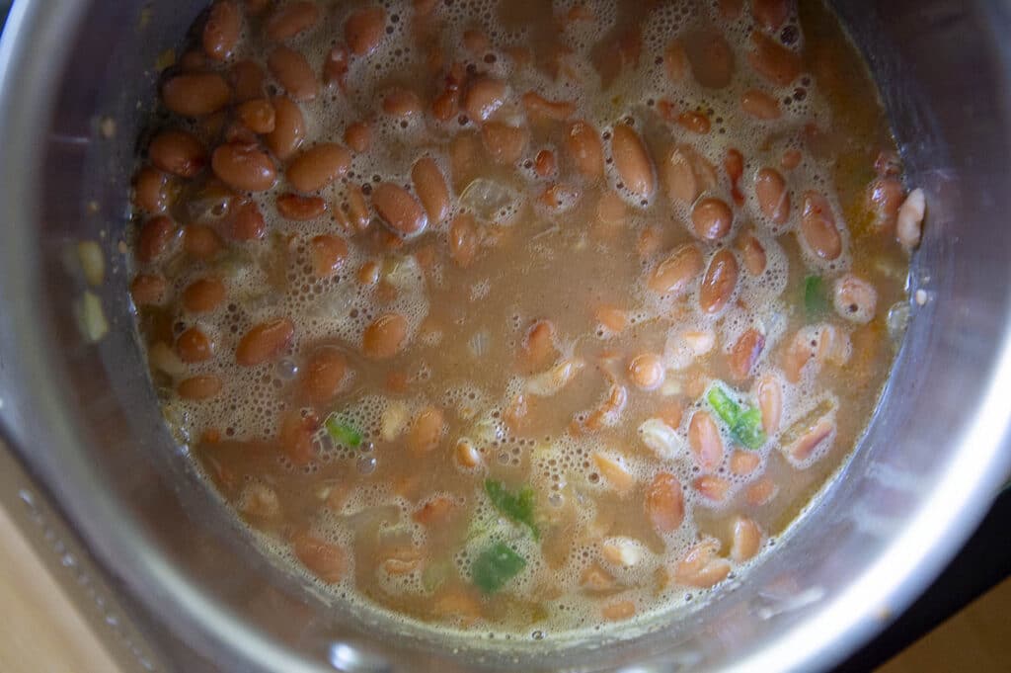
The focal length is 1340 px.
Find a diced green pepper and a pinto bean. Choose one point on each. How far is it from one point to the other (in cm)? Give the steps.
Diced green pepper: pixel (738, 418), depth ≈ 26.7 cm
Pinto bean: pixel (633, 161), depth ≈ 26.2 cm
Offset in the image plane ≈ 5.5 cm
Depth offset = 26.7 − 26.2 = 0.5 cm
Straight-line distance = √(offset in the image plane² + depth offset²) = √(5.5² + 0.5²) = 5.5 cm
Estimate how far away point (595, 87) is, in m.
0.265
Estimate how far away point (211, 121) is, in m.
0.263
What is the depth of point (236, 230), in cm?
26.2
